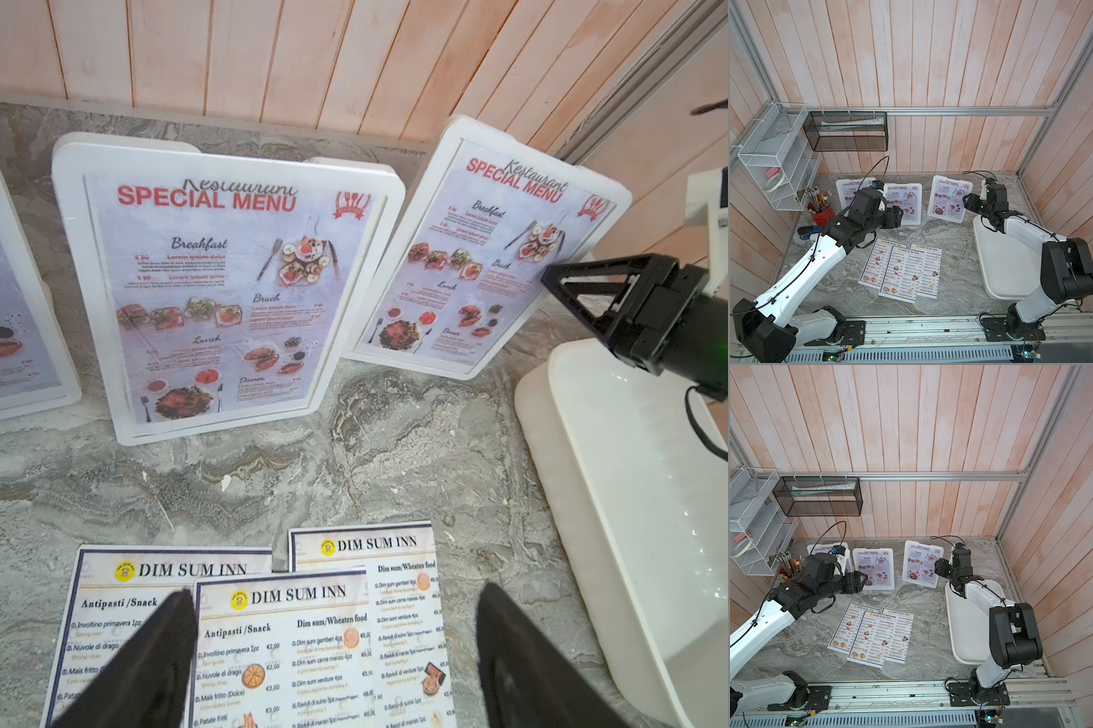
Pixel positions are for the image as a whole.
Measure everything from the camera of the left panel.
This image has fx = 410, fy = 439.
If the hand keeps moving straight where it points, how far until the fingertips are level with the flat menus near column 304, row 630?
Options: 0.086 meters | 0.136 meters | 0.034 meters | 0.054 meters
0.136 meters
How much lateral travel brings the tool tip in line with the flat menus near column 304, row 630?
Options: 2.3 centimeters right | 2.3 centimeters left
2.3 centimeters left
